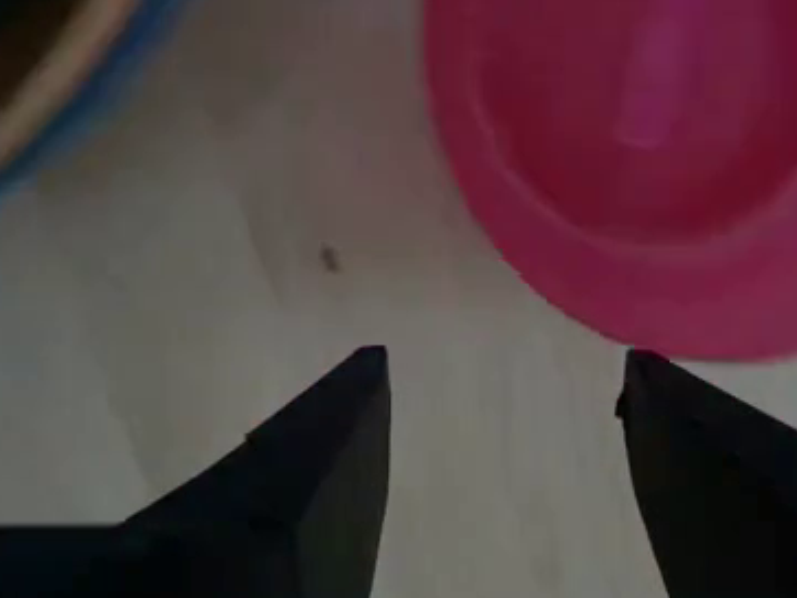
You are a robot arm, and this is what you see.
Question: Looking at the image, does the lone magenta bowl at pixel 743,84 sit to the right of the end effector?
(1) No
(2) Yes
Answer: (2)

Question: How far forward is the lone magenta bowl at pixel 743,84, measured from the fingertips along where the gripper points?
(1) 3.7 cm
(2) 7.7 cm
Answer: (2)

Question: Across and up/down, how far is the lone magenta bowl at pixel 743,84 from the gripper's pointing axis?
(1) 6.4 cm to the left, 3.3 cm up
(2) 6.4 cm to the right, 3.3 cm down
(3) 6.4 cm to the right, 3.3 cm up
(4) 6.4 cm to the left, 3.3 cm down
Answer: (3)

